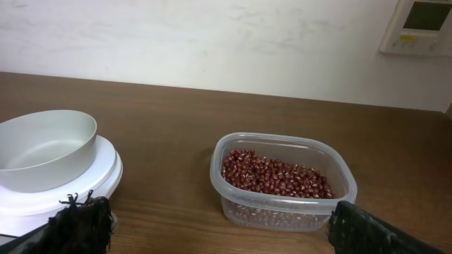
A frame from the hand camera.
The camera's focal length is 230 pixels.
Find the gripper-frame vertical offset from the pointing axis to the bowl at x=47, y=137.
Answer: Down: 2.9 inches.
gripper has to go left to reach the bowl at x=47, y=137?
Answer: Yes.
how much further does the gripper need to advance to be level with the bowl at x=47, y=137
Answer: 8.0 inches.
